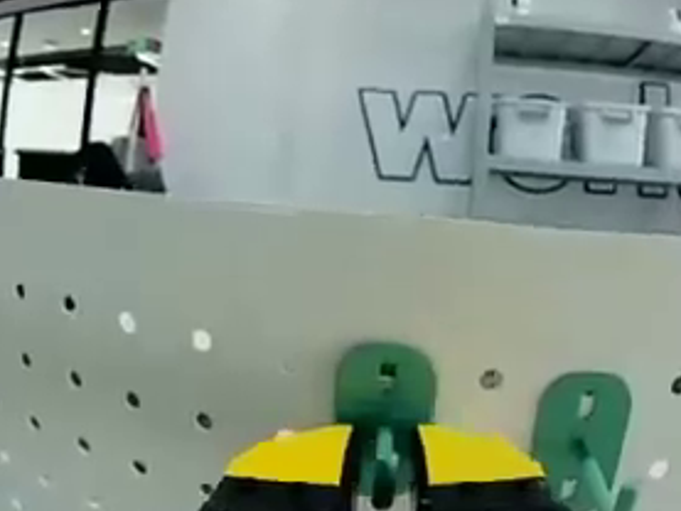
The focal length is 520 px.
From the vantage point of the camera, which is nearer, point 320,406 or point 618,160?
point 320,406

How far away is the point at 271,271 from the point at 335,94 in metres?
2.519

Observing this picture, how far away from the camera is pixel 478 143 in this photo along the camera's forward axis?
1.862 m

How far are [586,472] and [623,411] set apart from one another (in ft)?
0.061

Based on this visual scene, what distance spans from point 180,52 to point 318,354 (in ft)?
8.967

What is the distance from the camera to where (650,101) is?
220.1 cm

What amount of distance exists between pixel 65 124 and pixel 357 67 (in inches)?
97.69

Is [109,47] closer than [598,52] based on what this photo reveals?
No

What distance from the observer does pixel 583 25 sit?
1748 mm

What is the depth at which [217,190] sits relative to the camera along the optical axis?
2.545 m

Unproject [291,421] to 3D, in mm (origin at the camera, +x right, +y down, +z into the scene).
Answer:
(-14, 46, 138)

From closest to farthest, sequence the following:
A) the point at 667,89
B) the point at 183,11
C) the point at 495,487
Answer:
the point at 495,487 < the point at 667,89 < the point at 183,11

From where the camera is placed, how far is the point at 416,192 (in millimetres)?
2518

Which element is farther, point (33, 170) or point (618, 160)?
point (33, 170)

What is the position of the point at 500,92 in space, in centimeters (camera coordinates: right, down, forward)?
(76.9, -78.1, 233.3)

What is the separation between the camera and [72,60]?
348.5 cm

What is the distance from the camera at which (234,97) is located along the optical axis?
8.140 feet

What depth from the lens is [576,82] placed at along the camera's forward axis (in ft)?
7.379

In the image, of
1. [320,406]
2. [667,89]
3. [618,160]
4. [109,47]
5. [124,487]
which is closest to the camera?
[320,406]

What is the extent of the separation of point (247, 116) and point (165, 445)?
248.3 cm

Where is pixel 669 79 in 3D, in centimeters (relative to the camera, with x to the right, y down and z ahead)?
(168.1, -85.8, 215.6)

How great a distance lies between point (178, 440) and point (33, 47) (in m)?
4.615

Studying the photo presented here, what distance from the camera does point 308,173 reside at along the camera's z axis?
2.597 meters
